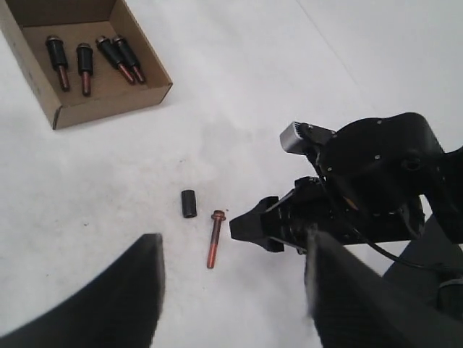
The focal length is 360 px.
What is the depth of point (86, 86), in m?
0.446
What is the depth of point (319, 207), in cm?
33.0
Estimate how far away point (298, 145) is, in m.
0.355
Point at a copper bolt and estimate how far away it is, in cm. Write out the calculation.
Position in the image: (218, 217)
Opposite edges: (213, 267), (219, 210)
Size in the image = √((219 − 213)² + (267 − 210)²) = 57 px
True size ≈ 7.1 cm
Depth = focal length × true size ÷ size in the image = 360 × 7.1 ÷ 57 = 44.8 cm
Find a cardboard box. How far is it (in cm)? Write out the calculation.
Position in the image: (77, 21)
Opposite edges: (26, 78), (136, 23)
Size in the image = √((136 − 26)² + (78 − 23)²) = 123 px
True size ≈ 15.6 cm
Depth = focal length × true size ÷ size in the image = 360 × 15.6 ÷ 123 = 45.7 cm
